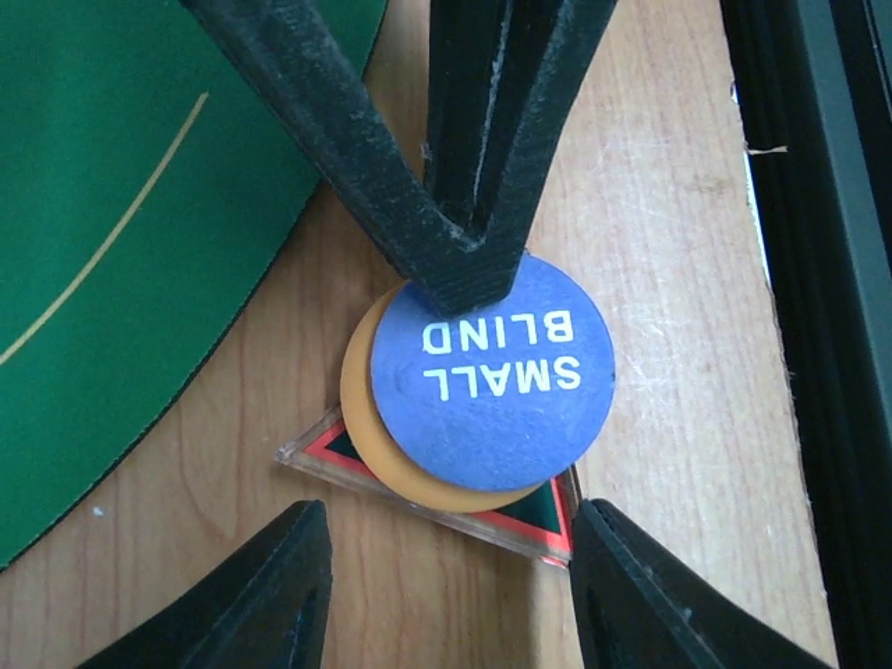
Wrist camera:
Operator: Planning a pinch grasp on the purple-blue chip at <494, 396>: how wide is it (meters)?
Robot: about 0.046 meters
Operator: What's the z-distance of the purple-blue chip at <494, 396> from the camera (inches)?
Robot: about 4.1 inches
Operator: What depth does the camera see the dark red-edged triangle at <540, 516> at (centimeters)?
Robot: about 11.1 centimeters
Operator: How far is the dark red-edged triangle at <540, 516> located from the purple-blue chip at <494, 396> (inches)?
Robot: about 1.1 inches
